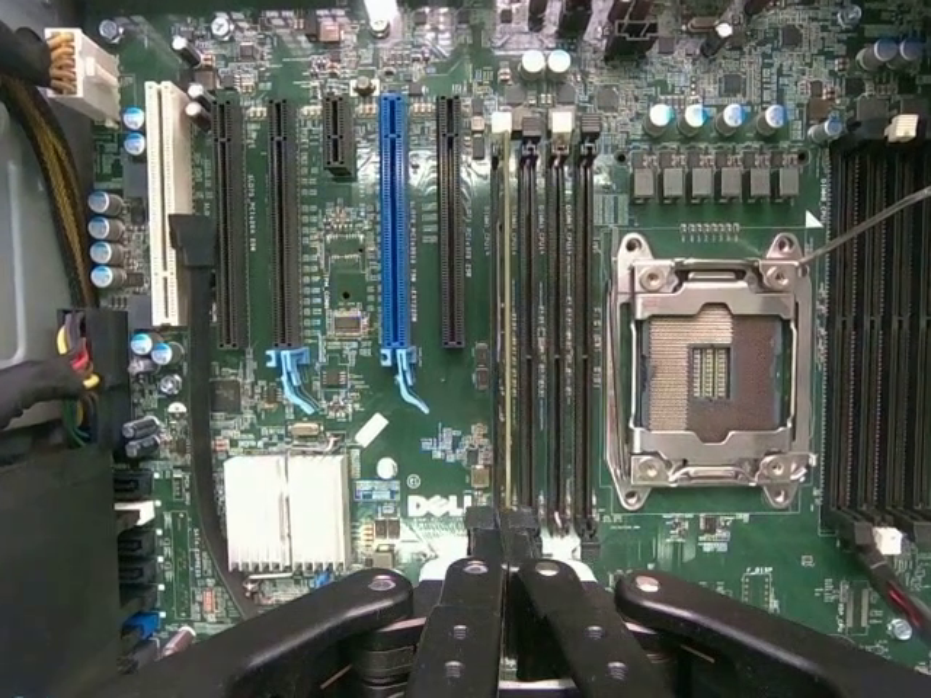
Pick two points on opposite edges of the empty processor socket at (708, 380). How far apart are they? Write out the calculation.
True span ≈ 8.3 cm
Endpoints: (708, 259), (708, 486)
Span in the image = 486 - 259 = 227 px
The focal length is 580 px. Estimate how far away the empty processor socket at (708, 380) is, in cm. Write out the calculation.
Distance = focal length × true span / span in the image = 580 × 8.3 / 227 = 21.2 cm
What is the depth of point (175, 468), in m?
0.22
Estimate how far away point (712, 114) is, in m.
0.21
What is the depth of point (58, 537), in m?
0.17
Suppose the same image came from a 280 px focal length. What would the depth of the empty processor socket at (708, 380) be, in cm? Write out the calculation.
Distance = focal length × true span / span in the image = 280 × 8.3 / 227 = 10.2 cm
